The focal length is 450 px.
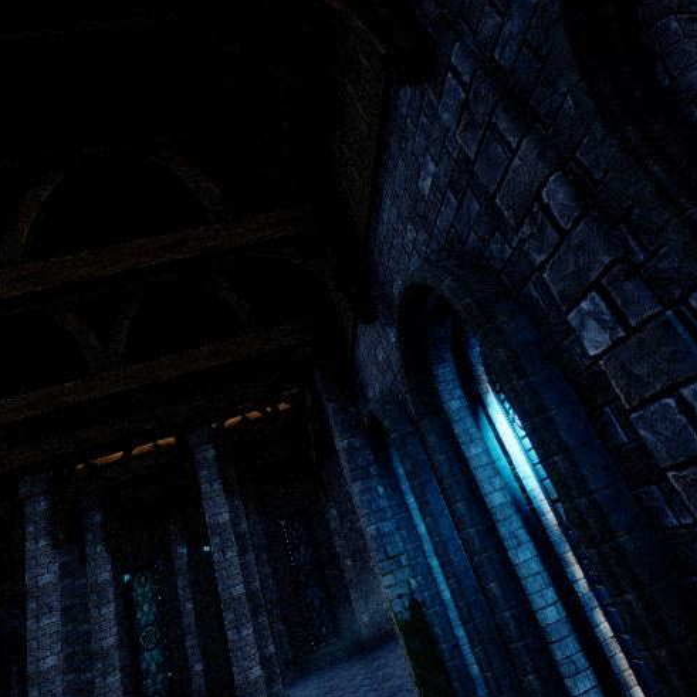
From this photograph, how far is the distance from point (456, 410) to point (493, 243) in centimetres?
177

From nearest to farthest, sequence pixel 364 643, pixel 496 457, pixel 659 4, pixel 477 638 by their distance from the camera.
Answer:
pixel 659 4 < pixel 496 457 < pixel 477 638 < pixel 364 643

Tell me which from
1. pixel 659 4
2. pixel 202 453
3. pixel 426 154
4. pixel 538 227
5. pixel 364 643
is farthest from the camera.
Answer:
pixel 364 643

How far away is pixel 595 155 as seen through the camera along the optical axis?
1.70 metres

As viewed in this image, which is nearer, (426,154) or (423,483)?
(426,154)

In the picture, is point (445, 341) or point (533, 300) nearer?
point (533, 300)

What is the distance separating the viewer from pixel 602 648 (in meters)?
3.25

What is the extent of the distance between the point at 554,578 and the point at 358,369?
4.52 meters

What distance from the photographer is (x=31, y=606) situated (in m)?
10.5

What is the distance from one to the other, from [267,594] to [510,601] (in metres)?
16.5

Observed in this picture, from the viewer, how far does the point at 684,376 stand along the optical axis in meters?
1.54

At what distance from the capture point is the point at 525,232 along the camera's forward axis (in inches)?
84.5

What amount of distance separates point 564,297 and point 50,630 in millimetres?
12786

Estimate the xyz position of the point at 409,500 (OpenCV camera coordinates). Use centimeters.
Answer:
(87, 212, 650)

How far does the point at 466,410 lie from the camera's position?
393 cm

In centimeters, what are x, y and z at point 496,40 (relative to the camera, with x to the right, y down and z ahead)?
(70, -145, 205)

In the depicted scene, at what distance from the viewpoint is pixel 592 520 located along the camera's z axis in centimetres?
204

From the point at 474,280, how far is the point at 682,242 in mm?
1504

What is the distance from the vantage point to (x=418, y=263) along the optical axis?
3755 millimetres

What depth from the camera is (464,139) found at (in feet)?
7.95

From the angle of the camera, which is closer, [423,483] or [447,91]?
[447,91]

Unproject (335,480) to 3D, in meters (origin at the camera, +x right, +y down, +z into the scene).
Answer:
(-0.50, 5.52, 19.55)

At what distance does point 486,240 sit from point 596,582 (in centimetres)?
256
